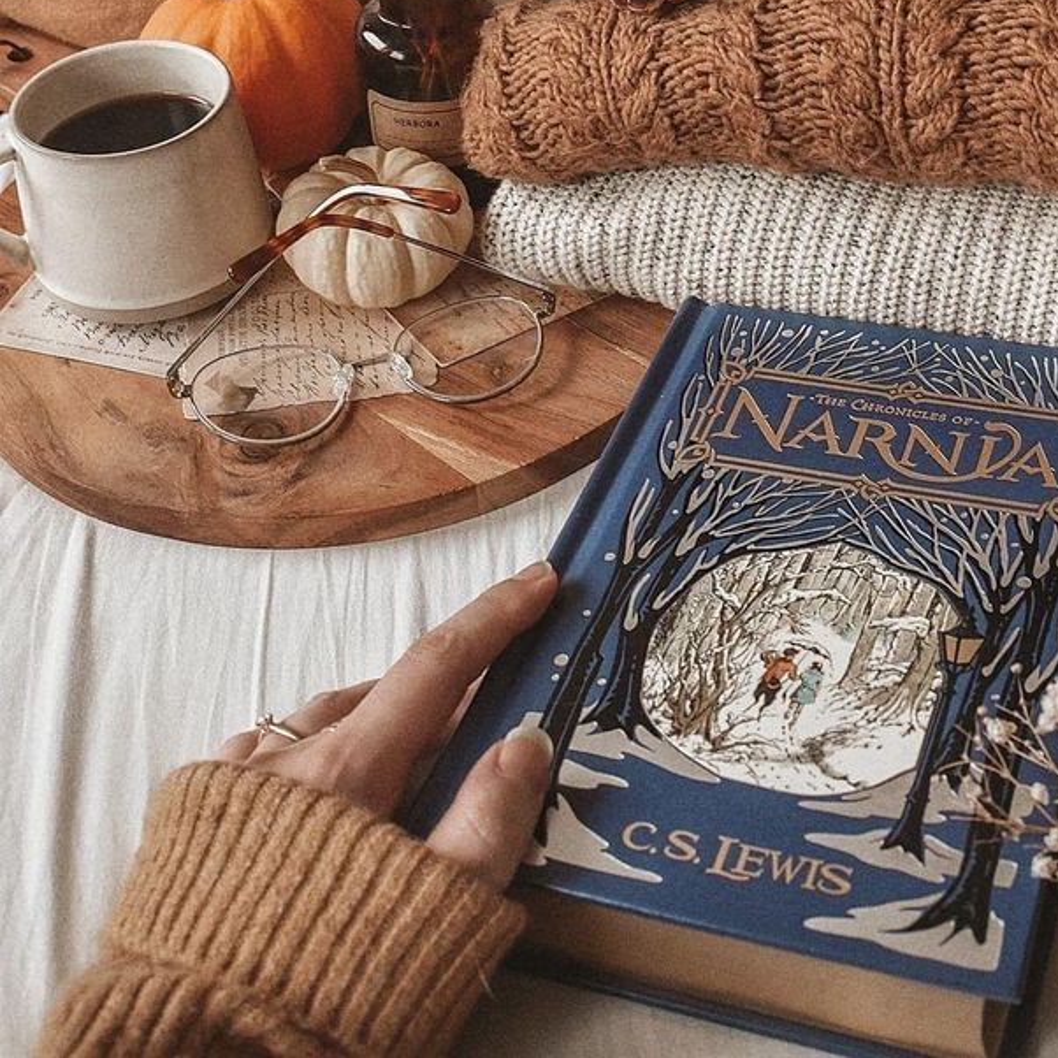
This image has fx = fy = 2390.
From the orange pumpkin at (255, 34) to the eyeglasses at (327, 380) it is 0.153 m.
Out of the glasses lens at (271, 392) and the eyeglasses, the one that is bigger in person is the eyeglasses.
From the lens, the orange pumpkin at (255, 34) is about 0.917 m away.
